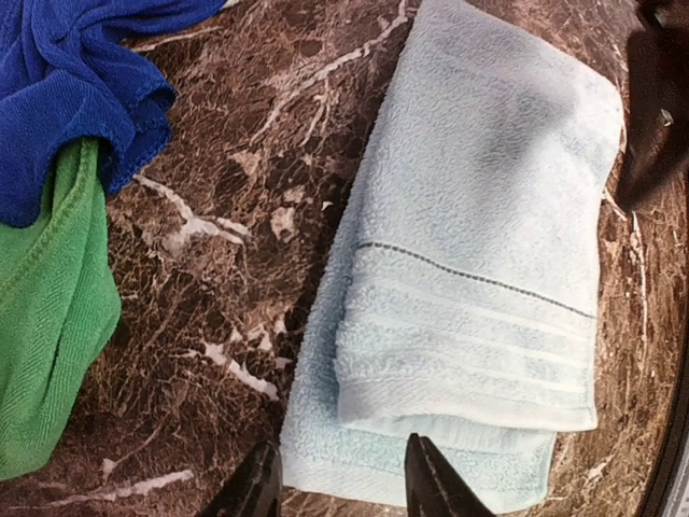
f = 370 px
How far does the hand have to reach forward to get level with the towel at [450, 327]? 7.0 centimetres.
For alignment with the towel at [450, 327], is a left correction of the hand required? No.
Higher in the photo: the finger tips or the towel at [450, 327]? The towel at [450, 327].
